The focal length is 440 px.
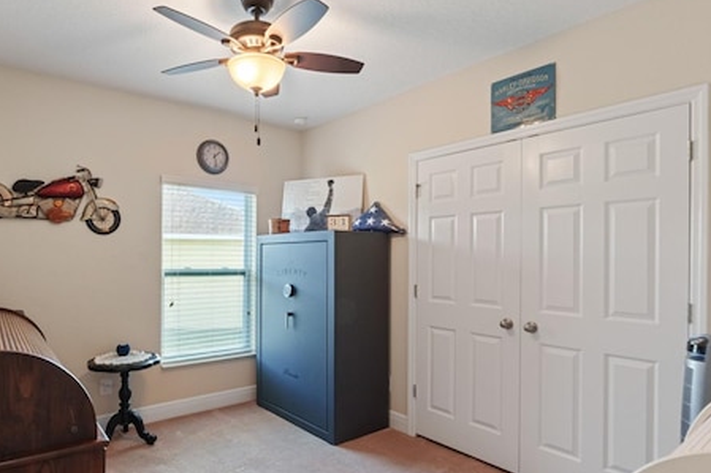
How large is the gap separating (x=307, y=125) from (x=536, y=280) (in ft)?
8.13

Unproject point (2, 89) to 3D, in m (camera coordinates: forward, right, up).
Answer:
(2.66, -2.31, 0.97)

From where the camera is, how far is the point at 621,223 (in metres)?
2.45

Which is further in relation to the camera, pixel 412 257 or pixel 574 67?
pixel 412 257

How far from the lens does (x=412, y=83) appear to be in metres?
3.32

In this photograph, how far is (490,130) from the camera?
9.81ft

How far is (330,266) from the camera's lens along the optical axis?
123 inches

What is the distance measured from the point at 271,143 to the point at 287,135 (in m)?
0.22

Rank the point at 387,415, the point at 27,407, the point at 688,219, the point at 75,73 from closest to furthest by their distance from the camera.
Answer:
the point at 27,407
the point at 688,219
the point at 75,73
the point at 387,415

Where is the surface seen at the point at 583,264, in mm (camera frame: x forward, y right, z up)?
(2561, 1196, -164)

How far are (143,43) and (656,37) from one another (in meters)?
2.66

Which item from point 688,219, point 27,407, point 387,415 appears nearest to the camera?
point 27,407

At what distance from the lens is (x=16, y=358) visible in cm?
110

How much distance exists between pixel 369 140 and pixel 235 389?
7.98ft

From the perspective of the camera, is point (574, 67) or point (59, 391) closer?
point (59, 391)

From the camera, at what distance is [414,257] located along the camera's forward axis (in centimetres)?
334

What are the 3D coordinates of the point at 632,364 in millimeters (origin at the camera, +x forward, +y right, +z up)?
(2387, 1359, -652)

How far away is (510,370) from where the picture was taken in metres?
2.81

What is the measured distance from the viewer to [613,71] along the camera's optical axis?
2528mm

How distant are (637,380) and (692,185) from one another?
96 centimetres

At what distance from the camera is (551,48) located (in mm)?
2754

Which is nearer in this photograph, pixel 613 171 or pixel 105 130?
pixel 613 171

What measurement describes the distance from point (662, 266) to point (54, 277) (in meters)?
3.57
